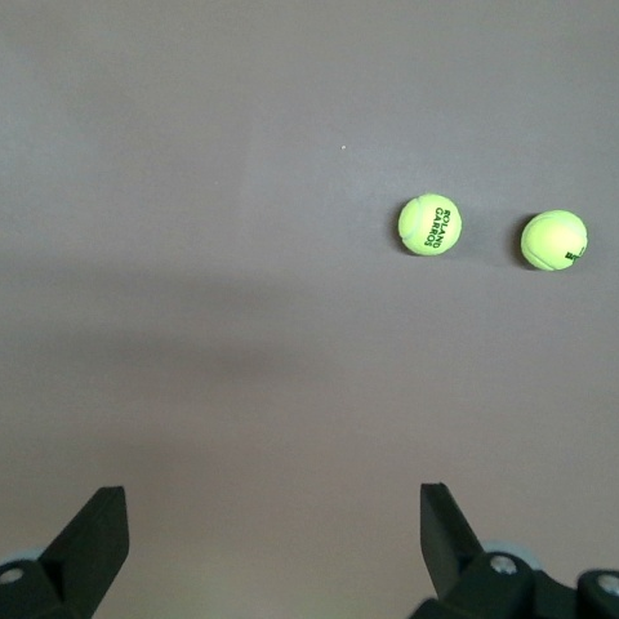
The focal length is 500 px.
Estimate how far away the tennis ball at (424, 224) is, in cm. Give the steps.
True size ~ 6.7 cm
Edge pixels: (399, 224), (461, 224)
Apparent size = 461 - 399 = 62 px
Depth = focal length * true size / apparent size = 500 * 6.7 / 62 = 54.0 cm
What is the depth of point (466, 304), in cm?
61.0
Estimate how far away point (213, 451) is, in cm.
64.5
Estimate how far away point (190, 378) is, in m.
0.630
